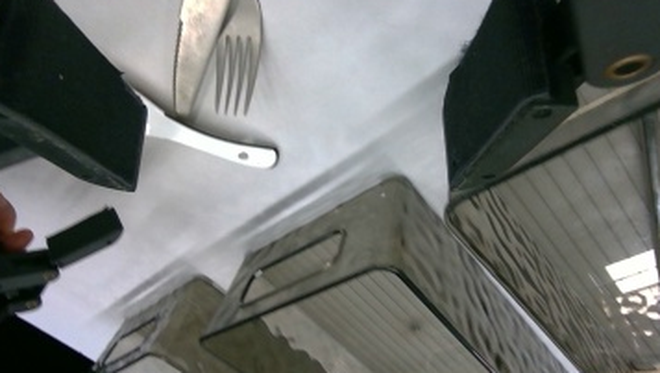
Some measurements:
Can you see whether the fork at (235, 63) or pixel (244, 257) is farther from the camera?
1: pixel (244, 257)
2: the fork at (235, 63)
1
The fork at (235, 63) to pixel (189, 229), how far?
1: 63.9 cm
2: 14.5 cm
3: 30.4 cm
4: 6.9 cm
2
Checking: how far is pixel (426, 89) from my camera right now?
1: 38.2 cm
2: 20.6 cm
2
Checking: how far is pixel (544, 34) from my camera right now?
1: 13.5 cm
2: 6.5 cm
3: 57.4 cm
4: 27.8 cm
2
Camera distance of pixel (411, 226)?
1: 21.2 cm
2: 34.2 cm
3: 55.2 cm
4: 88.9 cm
1
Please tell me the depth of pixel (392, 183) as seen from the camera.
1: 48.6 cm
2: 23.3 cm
2
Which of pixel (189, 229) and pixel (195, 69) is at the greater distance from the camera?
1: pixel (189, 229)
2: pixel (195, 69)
1
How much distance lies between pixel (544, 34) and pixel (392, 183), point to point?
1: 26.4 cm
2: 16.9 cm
2
